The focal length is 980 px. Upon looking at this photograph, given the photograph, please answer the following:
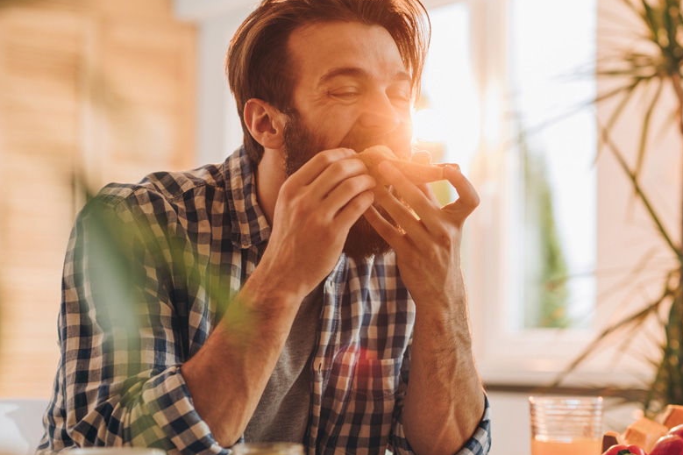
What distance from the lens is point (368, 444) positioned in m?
1.52

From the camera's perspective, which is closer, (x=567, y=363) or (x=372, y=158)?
(x=372, y=158)

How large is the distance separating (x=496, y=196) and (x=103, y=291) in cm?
384

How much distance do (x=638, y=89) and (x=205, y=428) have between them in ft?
8.23

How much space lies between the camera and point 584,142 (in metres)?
3.70

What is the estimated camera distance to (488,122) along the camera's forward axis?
406cm

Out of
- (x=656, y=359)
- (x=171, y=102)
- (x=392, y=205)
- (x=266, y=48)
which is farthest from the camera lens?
(x=171, y=102)

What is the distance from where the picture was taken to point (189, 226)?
1542mm

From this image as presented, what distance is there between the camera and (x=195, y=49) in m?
5.56

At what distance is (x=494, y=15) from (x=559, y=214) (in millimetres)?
915

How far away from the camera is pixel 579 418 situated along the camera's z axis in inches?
33.5

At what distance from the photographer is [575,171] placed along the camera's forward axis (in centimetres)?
375

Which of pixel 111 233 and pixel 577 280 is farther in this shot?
pixel 577 280

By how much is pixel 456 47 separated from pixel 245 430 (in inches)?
123

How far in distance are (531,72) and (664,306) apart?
1267 mm

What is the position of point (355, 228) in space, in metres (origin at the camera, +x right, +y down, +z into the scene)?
(0.02, 0.00, 1.60)

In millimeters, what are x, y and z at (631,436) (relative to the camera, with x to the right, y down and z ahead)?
(399, 287, 1319)

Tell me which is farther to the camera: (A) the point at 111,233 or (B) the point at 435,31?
(B) the point at 435,31

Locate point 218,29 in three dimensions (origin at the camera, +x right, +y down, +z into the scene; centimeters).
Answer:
(-66, -108, 536)

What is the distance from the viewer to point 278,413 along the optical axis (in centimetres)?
152

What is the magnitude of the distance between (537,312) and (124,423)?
3088mm

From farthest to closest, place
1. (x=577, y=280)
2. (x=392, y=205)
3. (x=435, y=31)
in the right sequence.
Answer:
(x=435, y=31) → (x=577, y=280) → (x=392, y=205)

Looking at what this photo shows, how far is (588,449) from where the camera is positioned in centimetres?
85
